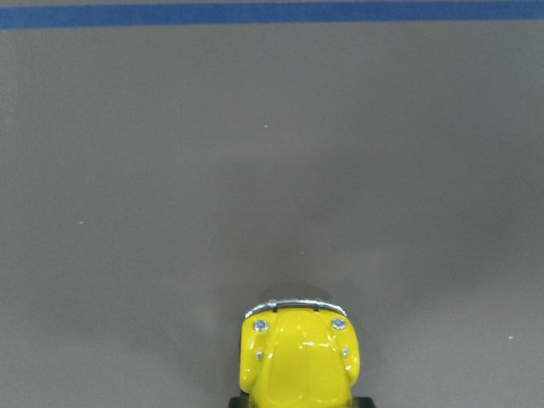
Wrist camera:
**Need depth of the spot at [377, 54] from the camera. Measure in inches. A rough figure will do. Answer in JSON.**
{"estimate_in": 8}

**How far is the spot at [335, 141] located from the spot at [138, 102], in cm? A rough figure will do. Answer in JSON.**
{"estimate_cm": 9}

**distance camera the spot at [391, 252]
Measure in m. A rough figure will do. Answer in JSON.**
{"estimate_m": 0.19}

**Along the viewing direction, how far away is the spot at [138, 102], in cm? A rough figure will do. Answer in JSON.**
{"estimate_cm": 18}

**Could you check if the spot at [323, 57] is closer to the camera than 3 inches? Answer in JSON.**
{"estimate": false}

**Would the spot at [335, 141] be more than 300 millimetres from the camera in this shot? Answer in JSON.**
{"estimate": false}

